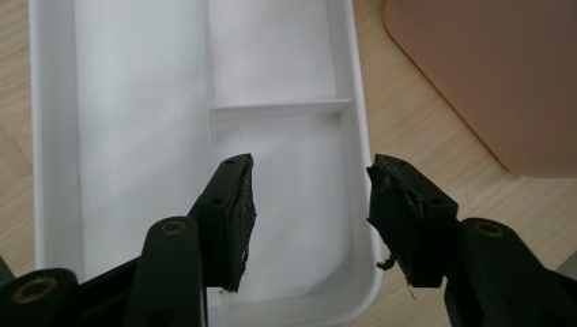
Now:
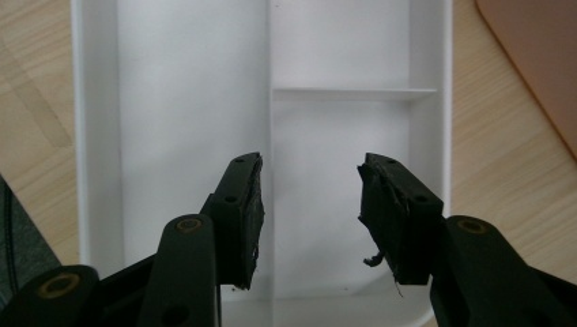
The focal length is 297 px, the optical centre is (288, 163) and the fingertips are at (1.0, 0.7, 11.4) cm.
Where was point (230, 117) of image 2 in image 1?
[179, 139]
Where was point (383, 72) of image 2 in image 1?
[311, 89]
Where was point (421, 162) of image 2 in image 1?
[351, 166]
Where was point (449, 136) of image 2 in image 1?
[367, 141]
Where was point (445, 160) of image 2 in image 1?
[366, 159]
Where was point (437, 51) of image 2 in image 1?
[349, 67]
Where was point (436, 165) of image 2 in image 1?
[359, 169]
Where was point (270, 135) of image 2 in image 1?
[214, 151]
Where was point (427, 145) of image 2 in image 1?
[353, 149]
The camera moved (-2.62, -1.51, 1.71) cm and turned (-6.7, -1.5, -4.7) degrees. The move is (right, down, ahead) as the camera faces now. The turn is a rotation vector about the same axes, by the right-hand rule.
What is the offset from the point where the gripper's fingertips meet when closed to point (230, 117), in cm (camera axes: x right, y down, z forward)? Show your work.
Same point in image 1: (179, 139)
Lens distortion: small
Corrected for the turn = (179, 139) rotated by (6.7, 1.5, 4.7) degrees = (190, 95)
Disparity in x = 190 - 230 = -40 px
Pixels from centre = 190 - 288 = -98 px
Depth = (focal length × move right - pixels from centre × move ahead) / disparity = (297 × (-2.62) - (-98) × 1.71) / (-40) = (-778.14 - (-167.58)) / (-40) = -610.56 / (-40) = 15.3 cm
Right of the camera = (x - centre x) × depth / focal length = (230 - 288) × 15.3 / 297 = -3.0 cm
Down from the camera = (y - centre y) × depth / focal length = (117 - 163) × 15.3 / 297 = -2.4 cm
Offset = (right, down, depth) - fingertips = (-3.0, -2.4, 15.3) - (1.0, 0.7, 11.4) = (-4.0, -3.1, 3.9) cm
Between the fingers? no
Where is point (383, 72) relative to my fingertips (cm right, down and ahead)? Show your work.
Same point in image 1: (311, 89)
Lens distortion: small
Corrected for the turn = (311, 89) rotated by (6.7, 1.5, 4.7) degrees = (328, 53)
Disparity in x = 328 - 383 = -55 px
Pixels from centre = 328 - 288 = 40 px
Depth = (focal length × move right - pixels from centre × move ahead) / disparity = (297 × (-2.62) - 40 × 1.71) / (-55) = (-778.14 - 68.4) / (-55) = -846.54 / (-55) = 15.4 cm
Right of the camera = (x - centre x) × depth / focal length = (383 - 288) × 15.4 / 297 = 4.9 cm
Down from the camera = (y - centre y) × depth / focal length = (72 - 163) × 15.4 / 297 = -4.7 cm
Offset = (right, down, depth) - fingertips = (4.9, -4.7, 15.4) - (1.0, 0.7, 11.4) = (3.9, -5.4, 4.0) cm
Between the fingers? no
